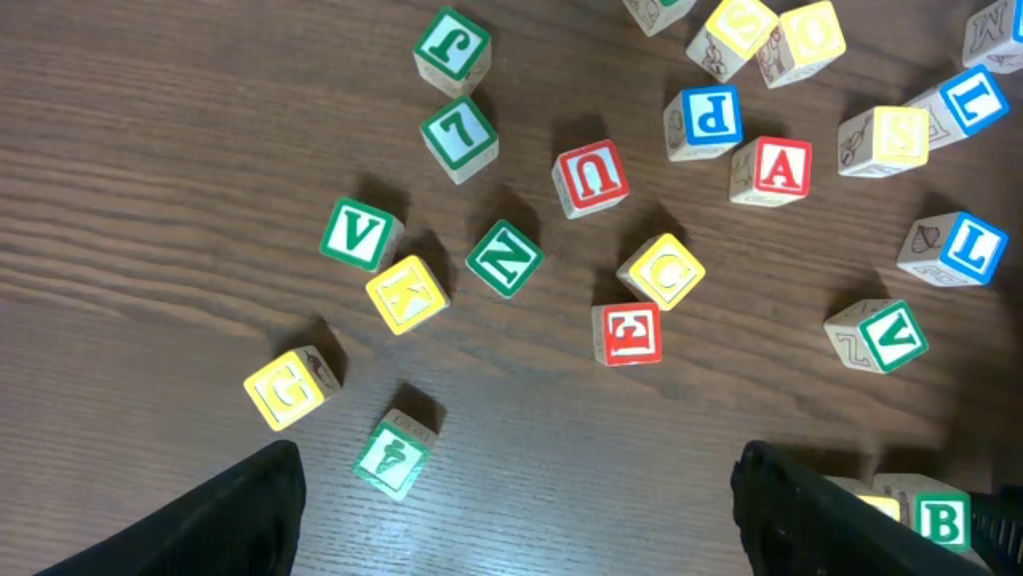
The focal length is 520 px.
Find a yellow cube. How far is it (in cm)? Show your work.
Position in the image: (406, 293)
Opposite edges: (380, 311), (433, 277)
Size in the image = √((433 − 380)² + (311 − 277)²) = 63 px
Real size ≈ 3.1 cm
Depth = focal length × real size ÷ size in the image = 520 × 3.1 ÷ 63 = 25.6 cm
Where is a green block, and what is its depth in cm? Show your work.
Position in the image: (505, 256)
Opposite edges: (485, 282), (525, 236)
Size in the image = √((525 − 485)² + (282 − 236)²) = 61 px
Real size ≈ 3.0 cm
Depth = focal length × real size ÷ size in the image = 520 × 3.0 ÷ 61 = 25.6 cm
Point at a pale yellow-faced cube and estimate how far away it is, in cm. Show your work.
Position in the image: (293, 384)
Opposite edges: (274, 360), (309, 412)
Size in the image = √((309 − 274)² + (412 − 360)²) = 63 px
Real size ≈ 3.1 cm
Depth = focal length × real size ÷ size in the image = 520 × 3.1 ÷ 63 = 25.6 cm
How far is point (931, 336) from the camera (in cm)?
29.9
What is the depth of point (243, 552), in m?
0.081
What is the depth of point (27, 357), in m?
0.278
